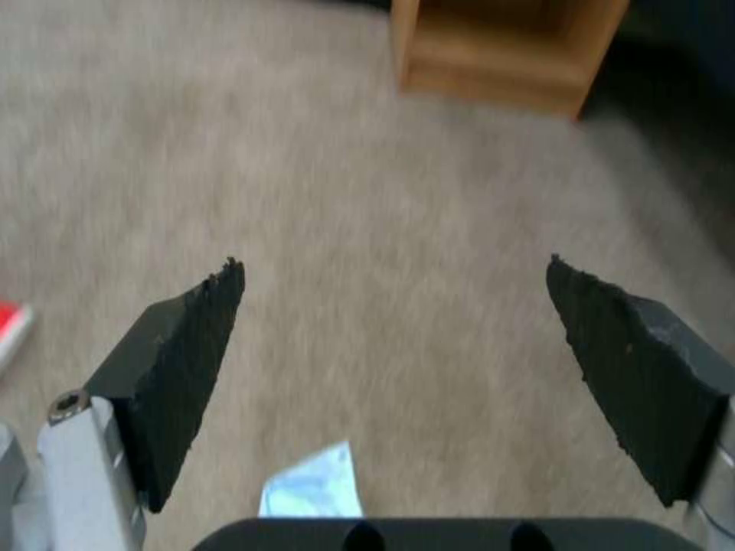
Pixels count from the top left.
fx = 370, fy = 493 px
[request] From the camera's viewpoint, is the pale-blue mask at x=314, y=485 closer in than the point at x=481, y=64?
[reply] Yes.
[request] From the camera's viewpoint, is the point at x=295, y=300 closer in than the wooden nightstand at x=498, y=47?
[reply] Yes.
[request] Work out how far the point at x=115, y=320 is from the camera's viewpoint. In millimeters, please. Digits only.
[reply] 419
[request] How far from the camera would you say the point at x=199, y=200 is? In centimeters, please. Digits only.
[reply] 53.8
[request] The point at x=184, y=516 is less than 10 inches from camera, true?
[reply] No.
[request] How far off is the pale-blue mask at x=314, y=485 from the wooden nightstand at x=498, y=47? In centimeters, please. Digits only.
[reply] 74.3
